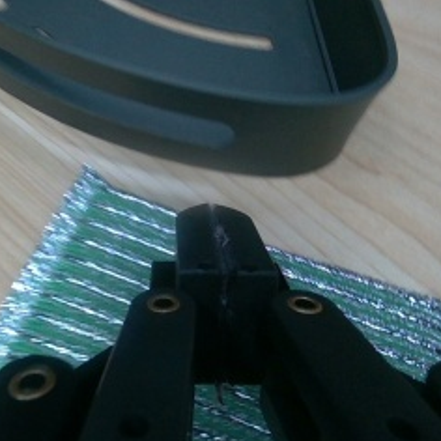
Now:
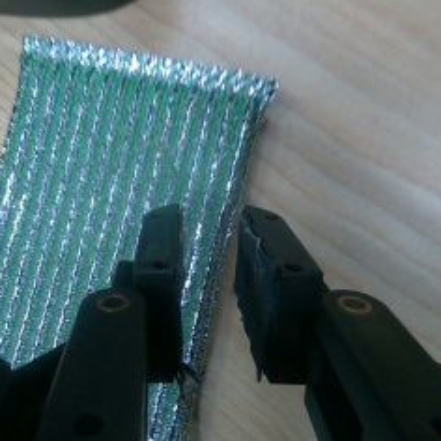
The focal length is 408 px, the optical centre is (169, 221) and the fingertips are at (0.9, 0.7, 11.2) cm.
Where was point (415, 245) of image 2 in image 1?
out of view
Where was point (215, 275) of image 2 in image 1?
out of view
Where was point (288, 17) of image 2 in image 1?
out of view
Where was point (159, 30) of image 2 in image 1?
[346, 203]
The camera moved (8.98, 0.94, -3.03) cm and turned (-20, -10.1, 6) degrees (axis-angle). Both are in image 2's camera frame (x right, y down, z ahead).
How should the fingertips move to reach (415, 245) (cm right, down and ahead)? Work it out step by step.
Same point in image 1: out of view, so can't triangulate
Depth ≈ 13.4 cm
Right of the camera = (x − centre x) × depth / focal length = (415 − 169) × 13.4 / 408 = 8.1 cm
Down from the camera = (y − centre y) × depth / focal length = (245 − 221) × 13.4 / 408 = 0.8 cm
From the fingertips = (right, down, depth) − fingertips = (8.1, 0.8, 13.4) − (0.9, 0.7, 11.2) = (7.2, 0.1, 2.2) cm
Would closing now pinch that exact spot? no
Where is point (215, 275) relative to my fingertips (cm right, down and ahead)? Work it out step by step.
Same point in image 1: out of view, so can't triangulate
Depth ≈ 14.2 cm
Right of the camera = (x − centre x) × depth / focal length = (215 − 169) × 14.2 / 408 = 1.6 cm
Down from the camera = (y − centre y) × depth / focal length = (275 − 221) × 14.2 / 408 = 1.9 cm
From the fingertips = (right, down, depth) − fingertips = (1.6, 1.9, 14.2) − (0.9, 0.7, 11.2) = (0.7, 1.2, 3.0) cm
Would closing now pinch that exact spot? no
